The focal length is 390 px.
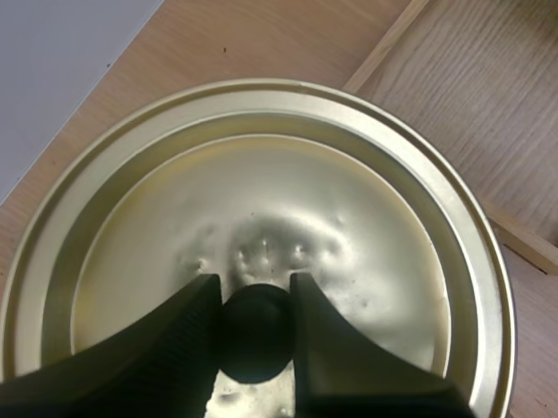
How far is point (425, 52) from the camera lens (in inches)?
9.26

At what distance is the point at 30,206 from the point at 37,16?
141 millimetres

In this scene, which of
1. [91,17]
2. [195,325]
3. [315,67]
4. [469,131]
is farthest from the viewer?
[91,17]

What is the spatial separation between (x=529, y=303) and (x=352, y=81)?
0.167 metres

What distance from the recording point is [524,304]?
0.721ft

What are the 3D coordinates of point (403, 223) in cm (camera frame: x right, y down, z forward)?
(4.9, 0.6, 15.1)

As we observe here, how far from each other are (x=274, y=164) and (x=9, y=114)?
0.237 metres

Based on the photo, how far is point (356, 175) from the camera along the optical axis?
0.499 feet

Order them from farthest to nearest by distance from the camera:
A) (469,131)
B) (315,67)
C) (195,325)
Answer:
(315,67)
(469,131)
(195,325)

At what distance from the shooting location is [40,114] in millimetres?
282

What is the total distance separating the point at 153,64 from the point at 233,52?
0.057m

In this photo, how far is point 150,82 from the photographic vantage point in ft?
0.894

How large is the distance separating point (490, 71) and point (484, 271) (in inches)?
5.87

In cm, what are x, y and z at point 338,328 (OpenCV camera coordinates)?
(1.3, 2.5, 8.1)

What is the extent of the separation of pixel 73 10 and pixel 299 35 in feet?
0.555

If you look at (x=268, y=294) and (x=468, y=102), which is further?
(x=468, y=102)

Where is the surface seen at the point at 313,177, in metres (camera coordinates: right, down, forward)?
(0.014, -0.013, 0.153)

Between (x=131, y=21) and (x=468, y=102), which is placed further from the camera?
(x=131, y=21)

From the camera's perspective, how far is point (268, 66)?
0.854 feet

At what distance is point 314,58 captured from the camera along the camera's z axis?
0.256 meters

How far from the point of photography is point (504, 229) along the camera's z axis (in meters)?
0.205

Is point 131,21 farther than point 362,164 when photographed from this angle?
Yes

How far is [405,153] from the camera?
0.147m
